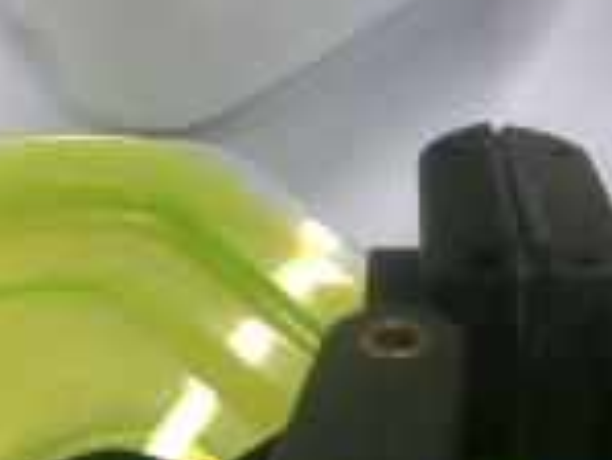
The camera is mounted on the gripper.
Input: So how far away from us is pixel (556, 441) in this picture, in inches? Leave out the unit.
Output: 3.3
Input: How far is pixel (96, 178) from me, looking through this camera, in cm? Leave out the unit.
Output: 15.7
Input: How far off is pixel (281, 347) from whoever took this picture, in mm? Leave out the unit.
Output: 153
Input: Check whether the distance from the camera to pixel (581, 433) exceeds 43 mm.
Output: yes
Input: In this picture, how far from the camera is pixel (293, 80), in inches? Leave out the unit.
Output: 7.9
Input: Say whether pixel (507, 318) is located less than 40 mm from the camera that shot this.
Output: no
